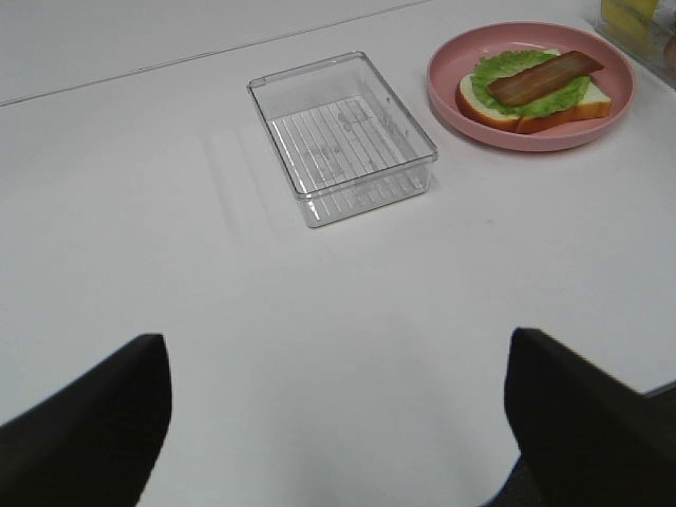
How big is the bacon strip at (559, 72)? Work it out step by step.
True size ≈ 11.7 cm
Edge pixels: (495, 97), (594, 59)
Size in pixels = √((594 − 495)² + (97 − 59)²) = 106 px
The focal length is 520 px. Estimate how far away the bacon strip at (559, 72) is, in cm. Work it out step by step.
Distance = focal length × true size ÷ size in pixels = 520 × 11.7 ÷ 106 = 57.4 cm
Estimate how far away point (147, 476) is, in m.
0.108
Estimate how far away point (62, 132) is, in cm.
59.7
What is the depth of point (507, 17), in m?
0.691
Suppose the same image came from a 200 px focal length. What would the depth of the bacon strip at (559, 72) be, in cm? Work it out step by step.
Distance = focal length × true size ÷ size in pixels = 200 × 11.7 ÷ 106 = 22.1 cm
